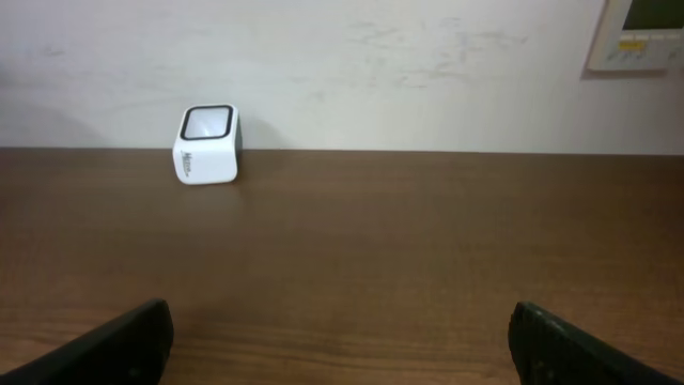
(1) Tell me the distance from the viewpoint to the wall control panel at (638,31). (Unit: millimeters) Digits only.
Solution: 489
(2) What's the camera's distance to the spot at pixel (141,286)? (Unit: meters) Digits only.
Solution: 0.343
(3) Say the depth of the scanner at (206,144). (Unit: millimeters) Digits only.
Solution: 502
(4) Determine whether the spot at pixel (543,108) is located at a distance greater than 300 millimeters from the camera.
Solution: Yes
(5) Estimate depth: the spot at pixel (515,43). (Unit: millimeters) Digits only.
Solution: 518
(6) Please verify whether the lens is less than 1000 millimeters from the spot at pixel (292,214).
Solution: Yes
